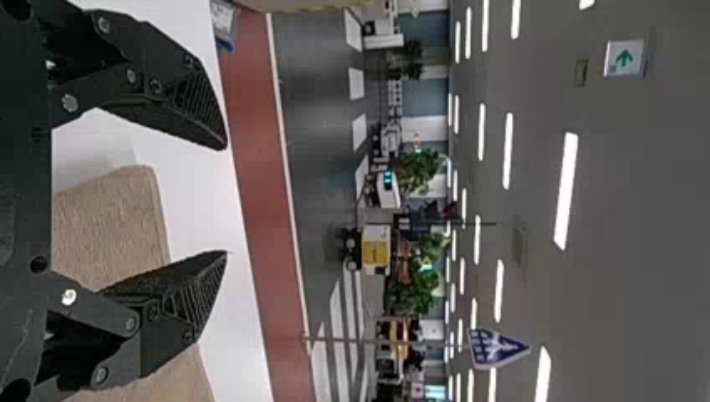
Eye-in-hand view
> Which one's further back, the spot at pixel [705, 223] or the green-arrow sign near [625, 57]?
The green-arrow sign near [625, 57].
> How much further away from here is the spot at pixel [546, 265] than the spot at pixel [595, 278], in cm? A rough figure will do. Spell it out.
One hundred twenty centimetres.
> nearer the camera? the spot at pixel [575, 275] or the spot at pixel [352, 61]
The spot at pixel [575, 275].
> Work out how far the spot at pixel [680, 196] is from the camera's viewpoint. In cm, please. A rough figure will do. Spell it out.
Two hundred twenty-two centimetres.
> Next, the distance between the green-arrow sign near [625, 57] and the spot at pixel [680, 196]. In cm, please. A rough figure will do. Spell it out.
One hundred one centimetres.
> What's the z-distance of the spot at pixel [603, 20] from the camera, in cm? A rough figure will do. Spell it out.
Three hundred eight centimetres.
